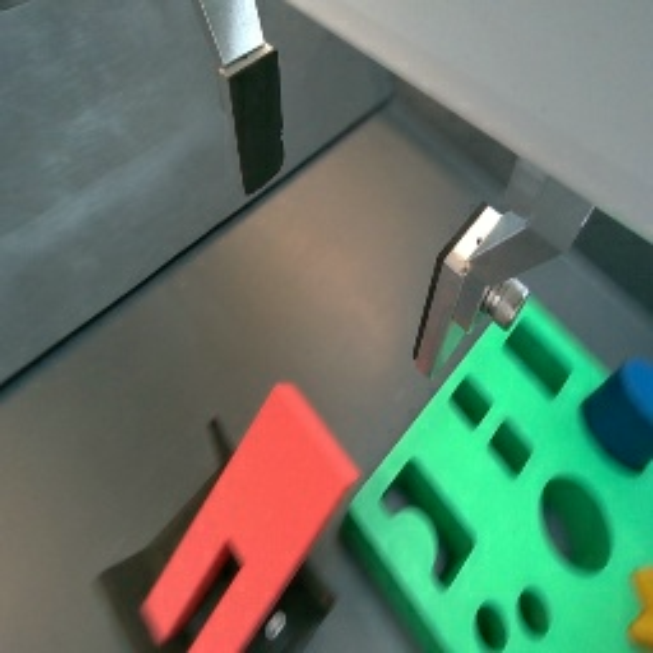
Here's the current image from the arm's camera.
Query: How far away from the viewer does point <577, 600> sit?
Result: 26.7 cm or so.
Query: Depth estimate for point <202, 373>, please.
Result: About 36.8 cm.
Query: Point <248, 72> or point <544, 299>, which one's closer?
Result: That's point <248, 72>.
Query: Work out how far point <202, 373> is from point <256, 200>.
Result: About 17.5 cm.
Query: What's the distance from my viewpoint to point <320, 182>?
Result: Looks like 48.4 cm.
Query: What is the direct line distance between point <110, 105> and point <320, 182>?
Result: Estimated: 22.8 cm.
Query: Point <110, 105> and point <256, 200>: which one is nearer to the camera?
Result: That's point <110, 105>.
